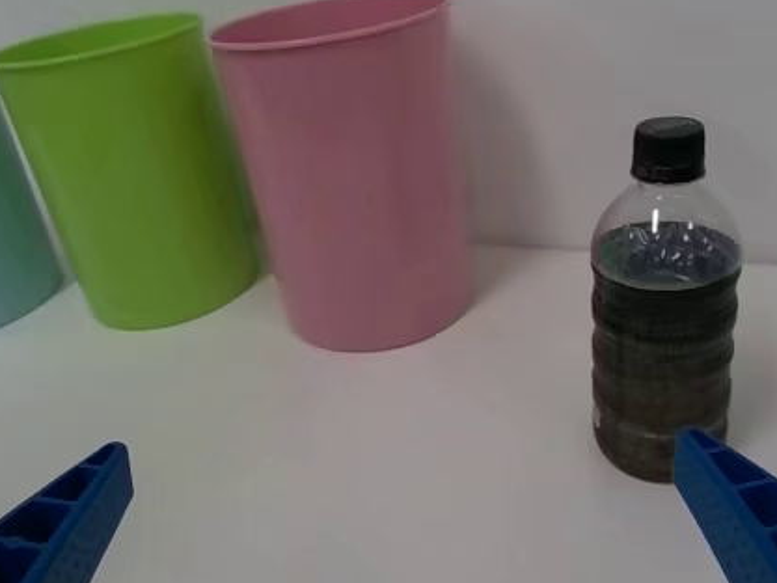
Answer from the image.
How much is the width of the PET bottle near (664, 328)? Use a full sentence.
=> For the PET bottle near (664, 328), the width is 66 millimeters.
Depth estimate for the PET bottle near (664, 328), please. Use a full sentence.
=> From the viewpoint of this photo, the PET bottle near (664, 328) is 333 millimeters away.
